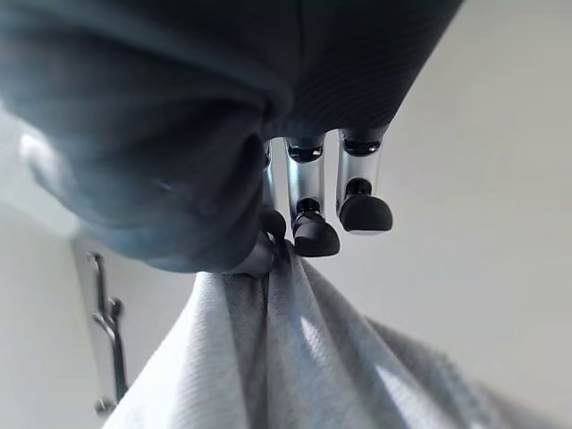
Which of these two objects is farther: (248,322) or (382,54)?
(248,322)

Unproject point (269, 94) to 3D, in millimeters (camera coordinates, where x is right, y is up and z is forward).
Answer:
(-1, 29, 61)

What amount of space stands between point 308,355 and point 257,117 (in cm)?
6.3

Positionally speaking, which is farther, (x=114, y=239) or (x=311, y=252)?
(x=311, y=252)

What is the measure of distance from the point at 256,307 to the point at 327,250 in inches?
1.62

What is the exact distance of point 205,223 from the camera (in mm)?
69

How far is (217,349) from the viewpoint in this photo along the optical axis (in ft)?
0.245

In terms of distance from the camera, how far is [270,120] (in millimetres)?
69

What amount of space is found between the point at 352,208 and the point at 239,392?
83 mm

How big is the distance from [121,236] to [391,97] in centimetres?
7.9

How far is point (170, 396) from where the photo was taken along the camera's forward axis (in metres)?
0.066

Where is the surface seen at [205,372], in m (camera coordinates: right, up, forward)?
(-0.017, -0.036, 0.070)

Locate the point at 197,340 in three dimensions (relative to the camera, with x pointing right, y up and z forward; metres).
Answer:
(-0.020, -0.030, 0.075)

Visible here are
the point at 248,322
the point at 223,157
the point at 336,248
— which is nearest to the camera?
the point at 223,157

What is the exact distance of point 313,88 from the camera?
70mm

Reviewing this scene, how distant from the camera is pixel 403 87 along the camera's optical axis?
0.245 ft

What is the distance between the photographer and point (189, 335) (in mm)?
78

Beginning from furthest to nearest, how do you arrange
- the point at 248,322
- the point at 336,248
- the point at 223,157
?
the point at 336,248 > the point at 248,322 > the point at 223,157

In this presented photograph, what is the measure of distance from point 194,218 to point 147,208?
10mm

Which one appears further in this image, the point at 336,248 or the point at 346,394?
the point at 336,248

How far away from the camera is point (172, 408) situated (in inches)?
2.50

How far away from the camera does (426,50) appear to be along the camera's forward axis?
2.56 inches

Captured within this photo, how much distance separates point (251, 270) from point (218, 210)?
3.6 centimetres
